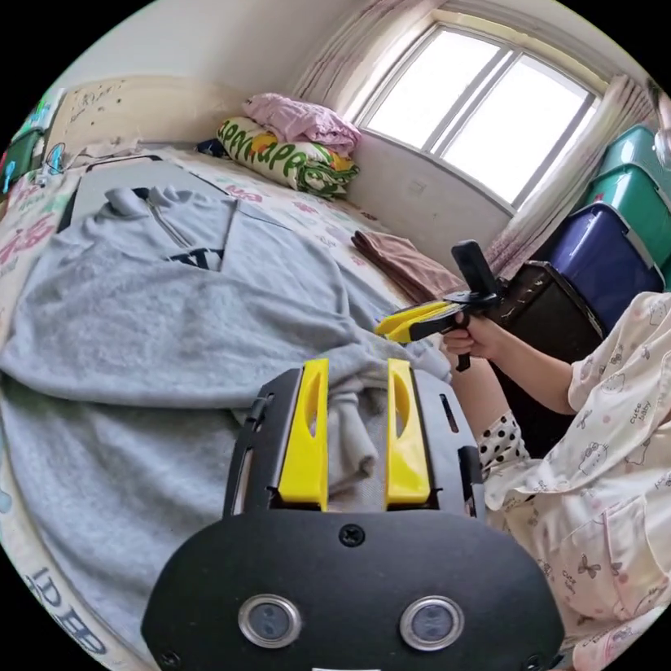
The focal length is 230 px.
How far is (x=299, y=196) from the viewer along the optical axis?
1.148m

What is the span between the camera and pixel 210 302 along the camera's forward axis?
272 mm

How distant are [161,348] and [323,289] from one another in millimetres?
283

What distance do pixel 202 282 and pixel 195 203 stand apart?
0.374 metres

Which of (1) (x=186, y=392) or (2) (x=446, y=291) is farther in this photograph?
(2) (x=446, y=291)

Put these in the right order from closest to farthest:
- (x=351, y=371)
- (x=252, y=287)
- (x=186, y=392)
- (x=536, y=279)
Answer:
(x=186, y=392)
(x=351, y=371)
(x=252, y=287)
(x=536, y=279)

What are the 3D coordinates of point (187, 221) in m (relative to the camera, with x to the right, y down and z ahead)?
(-0.323, -0.252, 0.412)

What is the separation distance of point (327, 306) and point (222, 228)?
303mm

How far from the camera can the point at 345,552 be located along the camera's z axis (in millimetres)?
38

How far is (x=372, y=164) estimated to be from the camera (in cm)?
144.7

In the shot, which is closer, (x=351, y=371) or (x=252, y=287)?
(x=351, y=371)

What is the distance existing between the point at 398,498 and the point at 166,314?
0.289 metres

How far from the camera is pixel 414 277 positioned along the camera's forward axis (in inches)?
26.30

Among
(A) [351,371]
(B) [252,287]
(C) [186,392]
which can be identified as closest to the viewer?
(C) [186,392]

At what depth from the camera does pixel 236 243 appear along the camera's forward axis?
0.399m

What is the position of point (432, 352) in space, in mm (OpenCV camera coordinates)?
(196, 32, 437)

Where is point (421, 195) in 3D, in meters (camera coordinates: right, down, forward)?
(0.561, -0.975, 1.349)

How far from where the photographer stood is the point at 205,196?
0.521 m

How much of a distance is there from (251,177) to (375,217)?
36.32 inches

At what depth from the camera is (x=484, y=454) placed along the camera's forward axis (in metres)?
0.363

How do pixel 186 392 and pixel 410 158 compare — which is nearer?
pixel 186 392

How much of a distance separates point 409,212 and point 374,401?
61.90 inches

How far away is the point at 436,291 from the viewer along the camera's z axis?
0.656 metres
